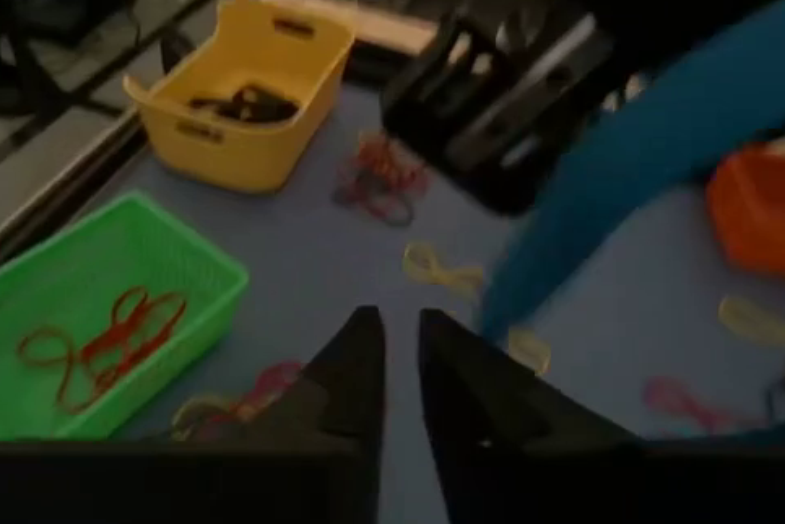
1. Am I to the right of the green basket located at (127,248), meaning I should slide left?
Yes
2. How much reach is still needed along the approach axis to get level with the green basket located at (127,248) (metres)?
Roughly 0.246m
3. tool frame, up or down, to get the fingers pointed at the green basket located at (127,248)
Down
